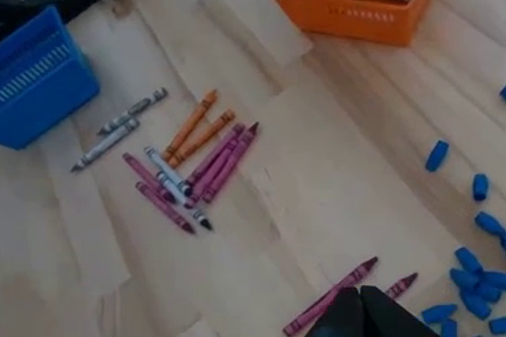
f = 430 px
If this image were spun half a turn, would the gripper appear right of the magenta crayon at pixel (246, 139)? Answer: No
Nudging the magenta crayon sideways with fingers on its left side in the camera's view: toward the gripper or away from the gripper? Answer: Toward the gripper
